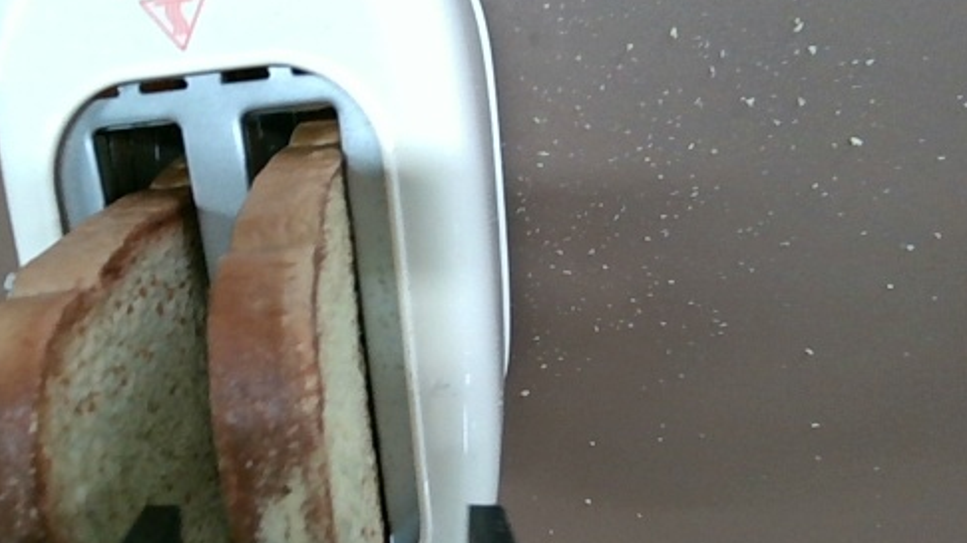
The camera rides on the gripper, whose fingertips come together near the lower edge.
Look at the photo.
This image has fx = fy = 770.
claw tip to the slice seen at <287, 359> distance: 6 centimeters.
